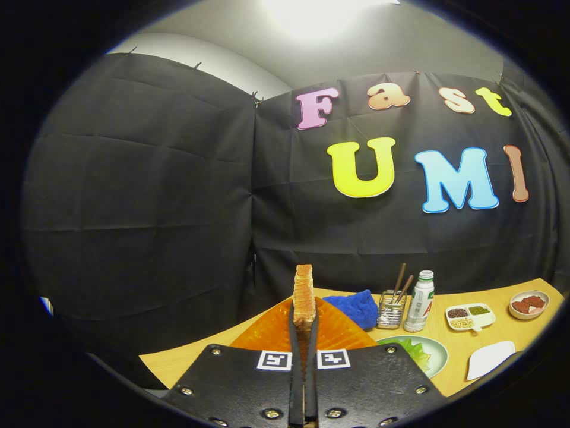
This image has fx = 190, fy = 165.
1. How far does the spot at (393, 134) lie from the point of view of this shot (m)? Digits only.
0.702
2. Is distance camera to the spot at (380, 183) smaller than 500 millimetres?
No.
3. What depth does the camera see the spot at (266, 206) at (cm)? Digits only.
105.7
